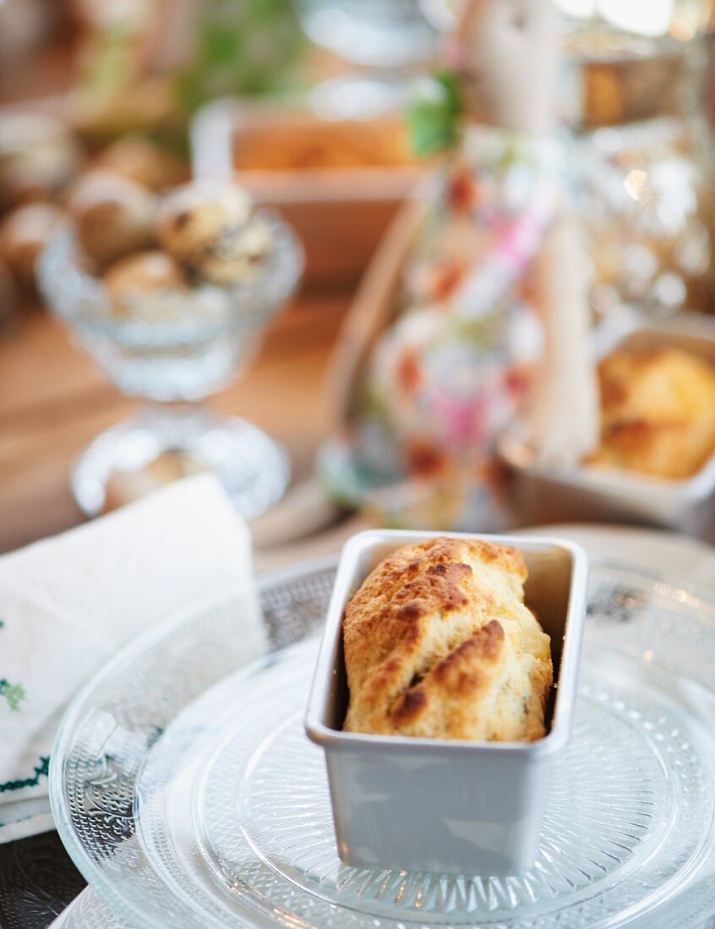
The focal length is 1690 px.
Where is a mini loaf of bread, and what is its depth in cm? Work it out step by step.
Pixel: (447, 646)
Endpoints: (365, 581), (544, 725)
Apparent size = √((544 − 365)² + (725 − 581)²) = 230 px
True size ≈ 6.2 cm
Distance from the camera = focal length × true size ÷ apparent size = 1690 × 6.2 ÷ 230 = 45.6 cm
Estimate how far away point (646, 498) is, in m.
0.64
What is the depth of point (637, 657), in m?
0.53
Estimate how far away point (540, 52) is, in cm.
66.5
